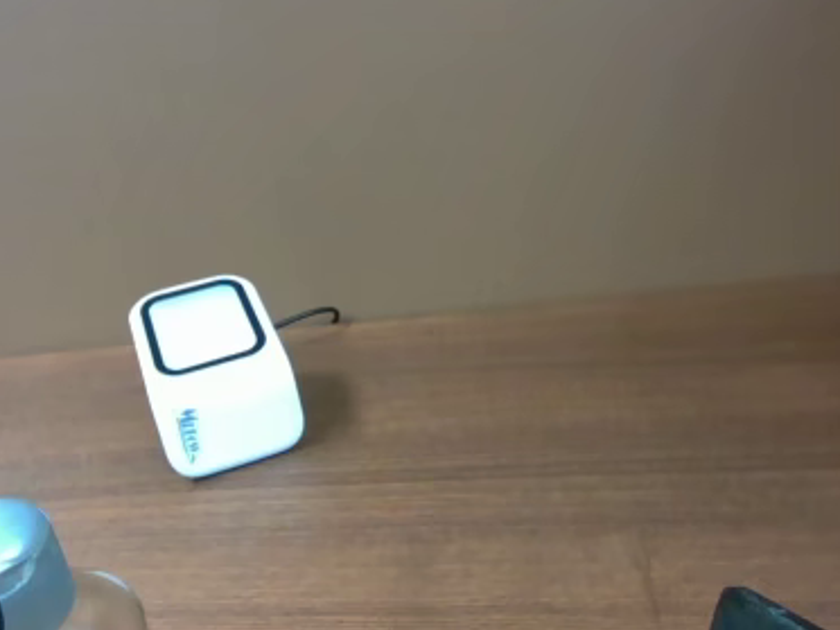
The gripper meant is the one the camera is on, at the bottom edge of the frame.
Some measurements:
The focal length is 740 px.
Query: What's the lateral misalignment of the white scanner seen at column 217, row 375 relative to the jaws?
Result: Estimate: 0.086 m to the left.
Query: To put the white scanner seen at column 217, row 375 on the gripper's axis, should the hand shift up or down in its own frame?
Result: Move the gripper down.
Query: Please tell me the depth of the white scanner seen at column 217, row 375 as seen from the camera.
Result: That's 0.452 m.
